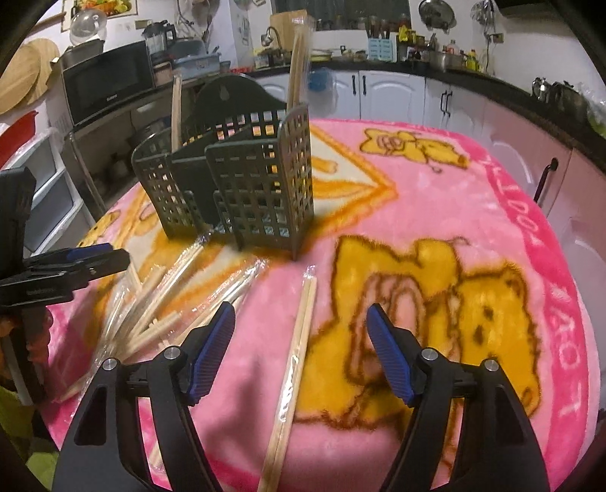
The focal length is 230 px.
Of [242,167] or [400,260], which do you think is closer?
[242,167]

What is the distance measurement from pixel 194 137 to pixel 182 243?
0.127 m

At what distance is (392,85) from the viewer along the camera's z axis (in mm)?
1061

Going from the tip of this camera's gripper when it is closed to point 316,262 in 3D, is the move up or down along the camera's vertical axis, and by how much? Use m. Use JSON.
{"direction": "up", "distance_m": 0.024}

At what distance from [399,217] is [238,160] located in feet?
0.572

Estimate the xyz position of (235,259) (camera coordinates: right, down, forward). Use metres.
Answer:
(-0.063, 0.011, 0.220)

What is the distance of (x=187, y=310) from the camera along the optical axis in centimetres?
18.2

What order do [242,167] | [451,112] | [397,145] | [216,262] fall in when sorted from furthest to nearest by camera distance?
[451,112] > [397,145] > [216,262] > [242,167]

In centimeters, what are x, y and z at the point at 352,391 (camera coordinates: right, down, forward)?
(3.3, 9.1, 12.5)

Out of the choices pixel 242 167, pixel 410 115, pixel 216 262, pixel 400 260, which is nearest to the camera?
pixel 242 167

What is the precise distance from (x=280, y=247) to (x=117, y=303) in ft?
0.638

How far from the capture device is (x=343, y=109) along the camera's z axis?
1.274 metres

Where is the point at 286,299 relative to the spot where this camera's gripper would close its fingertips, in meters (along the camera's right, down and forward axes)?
(-0.012, 0.004, 0.053)

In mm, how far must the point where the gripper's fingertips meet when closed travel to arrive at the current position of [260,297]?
66

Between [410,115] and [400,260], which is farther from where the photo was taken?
[410,115]

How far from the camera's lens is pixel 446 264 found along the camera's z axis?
18.0cm

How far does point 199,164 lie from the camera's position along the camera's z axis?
17.1 cm

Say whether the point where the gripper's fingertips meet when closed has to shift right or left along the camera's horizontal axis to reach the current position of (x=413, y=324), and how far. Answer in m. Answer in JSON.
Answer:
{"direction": "right", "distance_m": 0.082}

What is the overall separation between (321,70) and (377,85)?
1.138 feet

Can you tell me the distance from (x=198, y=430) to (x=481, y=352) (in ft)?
0.687

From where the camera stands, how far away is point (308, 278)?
19.3 cm

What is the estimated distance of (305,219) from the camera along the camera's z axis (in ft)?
0.747

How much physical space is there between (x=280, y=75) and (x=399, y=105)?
2.530 feet

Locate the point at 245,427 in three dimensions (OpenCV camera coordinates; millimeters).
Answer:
(-35, 114, 113)

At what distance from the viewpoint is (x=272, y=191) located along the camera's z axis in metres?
0.173

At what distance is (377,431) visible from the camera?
0.102m

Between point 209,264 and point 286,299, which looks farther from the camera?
point 209,264
